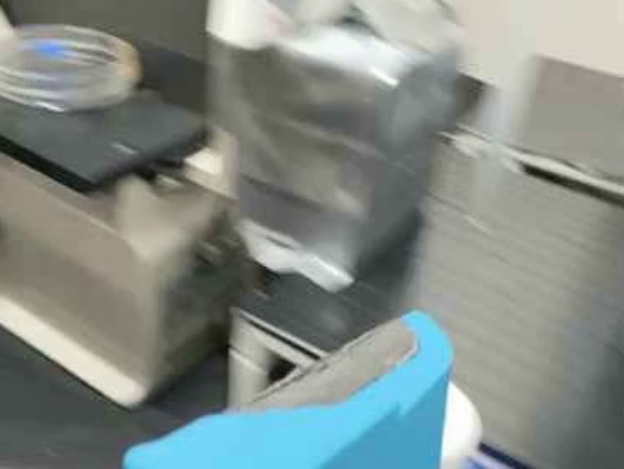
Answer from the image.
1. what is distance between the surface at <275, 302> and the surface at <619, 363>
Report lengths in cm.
Looks like 18.1 cm.
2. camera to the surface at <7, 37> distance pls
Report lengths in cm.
Roughly 51.0 cm from the viewpoint.
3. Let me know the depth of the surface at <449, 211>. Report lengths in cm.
It's roughly 48.3 cm from the lens.
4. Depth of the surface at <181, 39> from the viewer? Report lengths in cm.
Around 120.1 cm.
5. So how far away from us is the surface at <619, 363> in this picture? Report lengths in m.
About 0.375 m.
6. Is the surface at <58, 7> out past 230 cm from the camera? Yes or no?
No.
